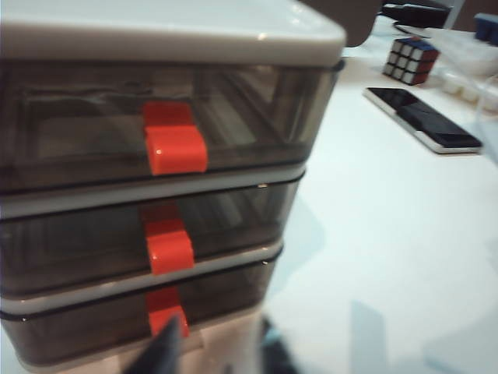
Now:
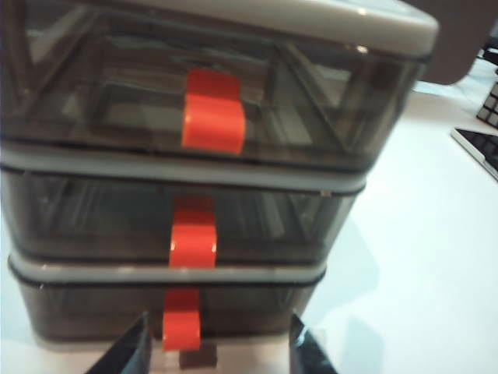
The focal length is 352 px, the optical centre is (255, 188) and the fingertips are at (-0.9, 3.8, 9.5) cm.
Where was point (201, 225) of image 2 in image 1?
[173, 232]
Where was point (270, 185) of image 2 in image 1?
[227, 186]
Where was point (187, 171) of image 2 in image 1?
[153, 190]
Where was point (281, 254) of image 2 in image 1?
[244, 240]
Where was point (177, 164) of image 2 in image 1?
[144, 186]
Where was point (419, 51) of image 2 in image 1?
[333, 61]
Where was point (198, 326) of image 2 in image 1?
[184, 317]
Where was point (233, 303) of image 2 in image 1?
[208, 290]
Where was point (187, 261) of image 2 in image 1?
[168, 266]
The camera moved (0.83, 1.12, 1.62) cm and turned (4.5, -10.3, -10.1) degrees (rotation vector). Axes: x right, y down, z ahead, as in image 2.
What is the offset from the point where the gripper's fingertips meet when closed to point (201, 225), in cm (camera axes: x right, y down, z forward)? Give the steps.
Same point in image 1: (173, 232)
Lens distortion: small
Without the rotation = (173, 232) rotated by (-4.5, 10.3, 10.1) degrees = (228, 249)
Disparity in x = 228 − 201 = 27 px
Pixels from centre = 228 − 255 = -27 px
Depth = (focal length × move right − pixels from centre × move ahead) / disparity = (352 × 0.83 − (-27) × 1.62) / 27 = (292.16 − (-43.74)) / 27 = 335.9 / 27 = 12.4 cm
Right of the camera = (x − centre x) × depth / focal length = (201 − 255) × 12.4 / 352 = -1.9 cm
Down from the camera = (y − centre y) × depth / focal length = (225 − 188) × 12.4 / 352 = 1.3 cm
From the fingertips = (right, down, depth) − fingertips = (-1.9, 1.3, 12.4) − (-0.9, 3.8, 9.5) = (-1.0, -2.5, 2.9) cm
Between the fingers? no
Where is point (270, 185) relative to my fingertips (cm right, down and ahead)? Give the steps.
Same point in image 1: (227, 186)
Lens distortion: small
Without the rotation = (227, 186) rotated by (-4.5, 10.3, 10.1) degrees = (289, 214)
Disparity in y = 214 − 185 = 29 px
Pixels from centre = 214 − 188 = 26 px
Depth = (focal length × move down − pixels from centre × move ahead) / disparity = (352 × 1.12 − 26 × 1.62) / 29 = (394.24 − 42.12) / 29 = 352.12 / 29 = 12.1 cm
Right of the camera = (x − centre x) × depth / focal length = (270 − 255) × 12.1 / 352 = 0.5 cm
Down from the camera = (y − centre y) × depth / focal length = (185 − 188) × 12.1 / 352 = -0.1 cm
From the fingertips = (right, down, depth) − fingertips = (0.5, -0.1, 12.1) − (-0.9, 3.8, 9.5) = (1.4, -3.9, 2.6) cm
Between the fingers? no
